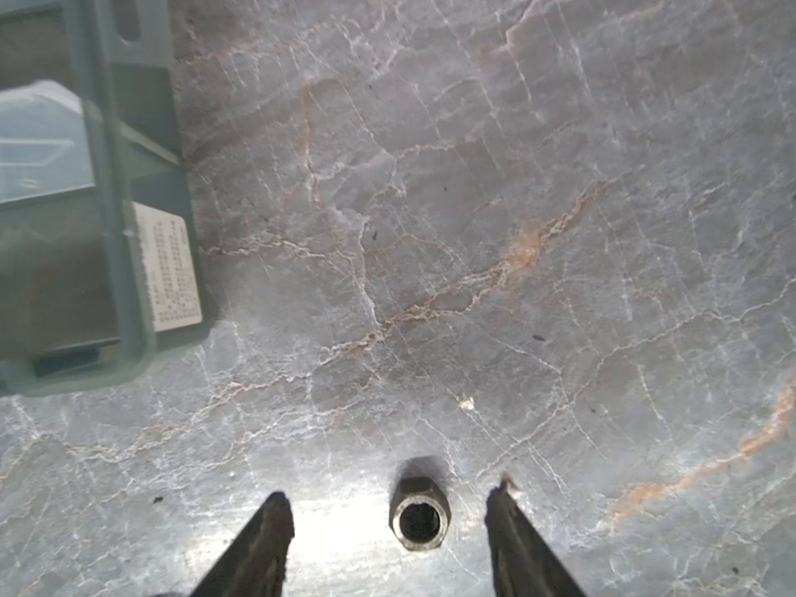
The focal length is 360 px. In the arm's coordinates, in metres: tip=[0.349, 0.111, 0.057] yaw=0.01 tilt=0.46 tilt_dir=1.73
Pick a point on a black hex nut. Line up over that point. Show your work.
Black hex nut: pixel (419, 512)
Where the gripper would land: (389, 442)
Offset right in the picture ≈ 0.011 m
Offset up in the picture ≈ -0.022 m
Picture right, in the arm's axes = (cos(yaw), sin(yaw)) = (cos(0.01), sin(0.01)) = (1.000, 0.010)
Picture up, in the arm's axes = (-sin(yaw), cos(yaw)) = (-0.010, 1.000)
Move = offset right * picture right + offset up * picture up = 0.011 * (1.000, 0.010) + (-0.022) * (-0.010, 1.000) = (0.011, -0.022) m
New position = tip + move = (0.349, 0.111) + (0.011, -0.022) = (0.360, 0.089) m
Length of the move = sqrt(0.011^2 + (-0.022)^2) = 0.025 m
Lined up to begin with (within 0.02 m)? 0.025 >= 0.02, so no
